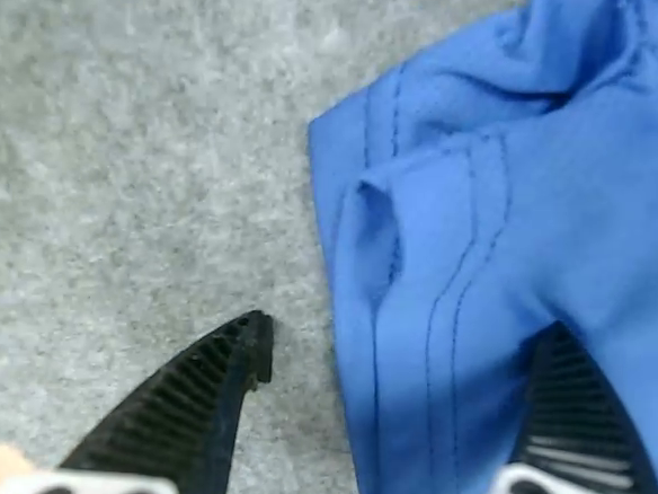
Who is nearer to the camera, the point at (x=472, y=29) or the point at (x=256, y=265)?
The point at (x=472, y=29) is in front.

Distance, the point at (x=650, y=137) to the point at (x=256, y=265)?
It's about 3 inches.

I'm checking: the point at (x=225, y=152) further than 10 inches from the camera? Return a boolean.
False

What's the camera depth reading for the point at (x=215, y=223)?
About 4 inches from the camera.

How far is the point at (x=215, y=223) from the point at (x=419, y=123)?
Straight line: 2 inches.

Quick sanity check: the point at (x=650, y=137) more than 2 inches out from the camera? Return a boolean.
True

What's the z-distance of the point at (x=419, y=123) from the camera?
Roughly 4 inches.

